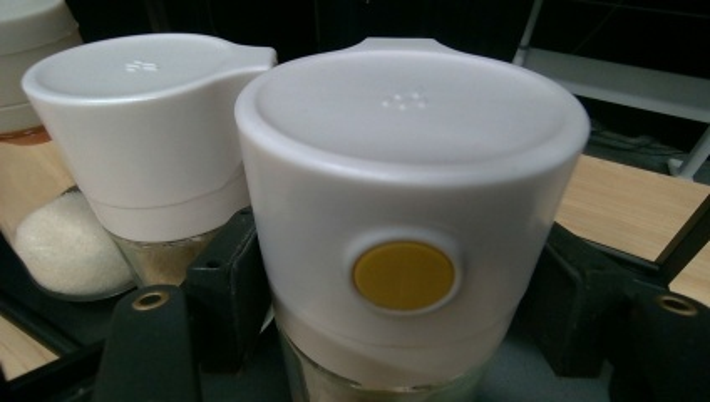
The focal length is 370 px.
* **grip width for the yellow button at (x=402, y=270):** 1.3 centimetres
